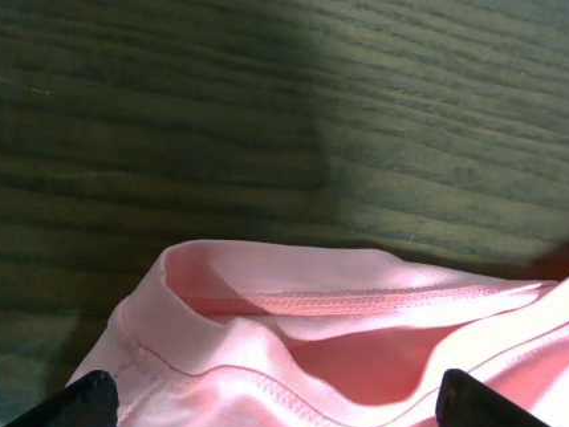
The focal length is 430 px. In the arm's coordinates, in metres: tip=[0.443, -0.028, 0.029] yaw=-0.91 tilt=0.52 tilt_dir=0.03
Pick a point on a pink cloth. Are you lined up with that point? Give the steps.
Pink cloth: at (276, 349)
Spot straight below the gripper: (237, 357)
Offset right in the picture ≈ 0.011 m
Offset up in the picture ≈ 0.001 m
Picture right, in the arm's axes = (cos(yaw), sin(yaw)) = (cos(-0.91), sin(-0.91)) = (0.614, -0.790)
Picture up, in the arm's axes = (-sin(yaw), cos(yaw)) = (0.790, 0.614)
Move = offset right × picture right + offset up × picture up = 0.011 × (0.614, -0.790) + 0.001 × (0.790, 0.614) = (0.008, -0.008) m
New position = tip + move = (0.443, -0.028) + (0.008, -0.008) = (0.451, -0.036) m
Distance to move = √(0.008² + (-0.008)²) = 0.011 m
Lined up (within 0.02 m)? 0.011 < 0.02, so yes
